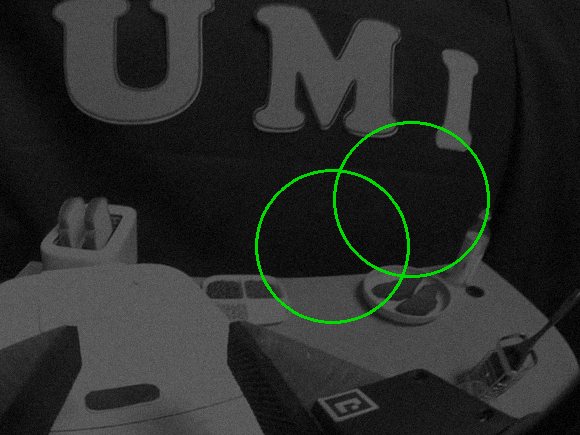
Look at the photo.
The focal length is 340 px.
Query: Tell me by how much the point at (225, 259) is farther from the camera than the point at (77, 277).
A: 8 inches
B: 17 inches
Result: B
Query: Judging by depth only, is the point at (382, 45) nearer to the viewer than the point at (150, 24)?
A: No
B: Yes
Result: A
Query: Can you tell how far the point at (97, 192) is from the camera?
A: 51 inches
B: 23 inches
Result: B
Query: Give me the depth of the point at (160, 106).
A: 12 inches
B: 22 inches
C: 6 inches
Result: B
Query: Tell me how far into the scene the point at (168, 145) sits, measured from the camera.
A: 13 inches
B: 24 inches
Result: B
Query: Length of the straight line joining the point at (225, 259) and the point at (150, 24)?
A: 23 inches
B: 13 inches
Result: A
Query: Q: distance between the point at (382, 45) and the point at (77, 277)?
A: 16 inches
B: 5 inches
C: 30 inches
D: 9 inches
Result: C
